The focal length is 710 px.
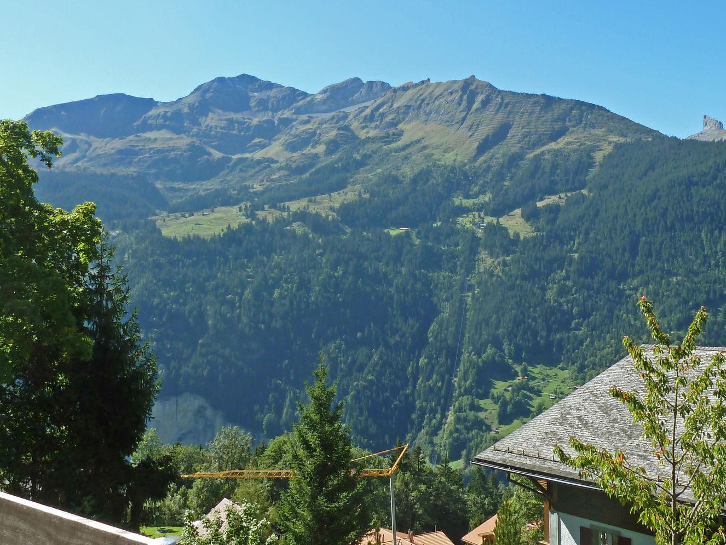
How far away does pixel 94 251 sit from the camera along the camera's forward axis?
892 inches

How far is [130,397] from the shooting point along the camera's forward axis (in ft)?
71.1

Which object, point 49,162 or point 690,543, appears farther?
point 49,162

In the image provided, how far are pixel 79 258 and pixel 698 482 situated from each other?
19736mm

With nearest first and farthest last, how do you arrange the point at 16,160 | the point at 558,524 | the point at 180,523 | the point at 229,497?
1. the point at 558,524
2. the point at 16,160
3. the point at 180,523
4. the point at 229,497

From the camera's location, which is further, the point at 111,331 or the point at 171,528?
the point at 171,528

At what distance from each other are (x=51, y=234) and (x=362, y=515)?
13.2 meters

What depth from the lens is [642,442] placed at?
14.3 meters

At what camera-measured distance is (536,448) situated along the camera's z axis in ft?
53.2

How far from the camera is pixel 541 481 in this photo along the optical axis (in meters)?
16.5

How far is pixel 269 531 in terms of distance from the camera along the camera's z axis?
29317 millimetres

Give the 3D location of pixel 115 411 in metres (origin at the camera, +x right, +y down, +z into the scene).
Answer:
(-7.11, 3.95, 21.34)

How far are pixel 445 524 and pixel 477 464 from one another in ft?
226

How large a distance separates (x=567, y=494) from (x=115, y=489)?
12759 millimetres

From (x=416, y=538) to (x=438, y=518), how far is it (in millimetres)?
11384

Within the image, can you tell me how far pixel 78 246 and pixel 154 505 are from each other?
9.49 metres

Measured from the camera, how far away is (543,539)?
1912 inches

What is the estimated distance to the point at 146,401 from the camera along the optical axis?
22119 millimetres

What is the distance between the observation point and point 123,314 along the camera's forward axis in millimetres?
22547

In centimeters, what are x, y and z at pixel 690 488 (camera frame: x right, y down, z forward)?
(386, 252, 832)

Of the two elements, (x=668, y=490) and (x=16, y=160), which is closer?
(x=668, y=490)

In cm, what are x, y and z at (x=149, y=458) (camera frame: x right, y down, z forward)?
(-631, 548, 2202)

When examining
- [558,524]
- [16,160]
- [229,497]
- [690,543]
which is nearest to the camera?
[690,543]
